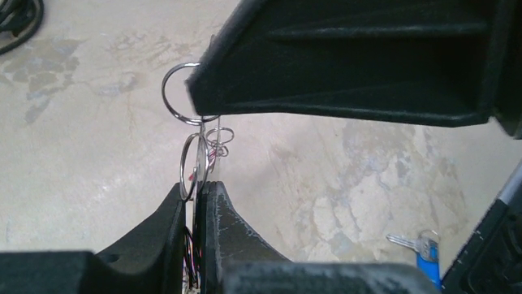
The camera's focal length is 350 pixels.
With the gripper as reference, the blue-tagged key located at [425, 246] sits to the right.
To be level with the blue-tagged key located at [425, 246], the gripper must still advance six centimetres.
